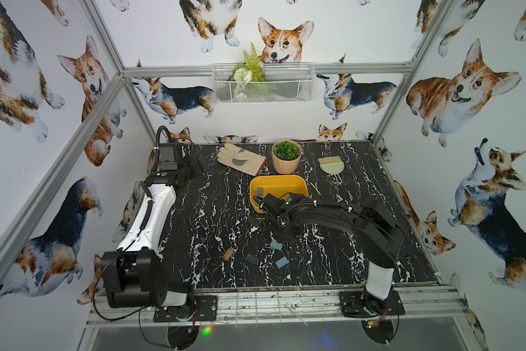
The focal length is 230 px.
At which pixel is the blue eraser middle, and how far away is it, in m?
(275, 245), 0.888 m
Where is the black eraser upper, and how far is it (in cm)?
(252, 220), 96.0 cm
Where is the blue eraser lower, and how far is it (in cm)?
(283, 261), 85.2 cm
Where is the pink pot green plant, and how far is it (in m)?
(286, 154), 1.043 m
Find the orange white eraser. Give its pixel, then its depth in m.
(228, 253), 0.862 m
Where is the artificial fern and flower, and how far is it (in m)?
(249, 73), 0.828 m
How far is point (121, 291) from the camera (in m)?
0.422
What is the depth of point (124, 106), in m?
0.986
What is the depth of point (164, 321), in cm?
72.9
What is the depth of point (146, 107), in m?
1.086
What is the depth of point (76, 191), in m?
0.695
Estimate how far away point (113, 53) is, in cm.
86.5
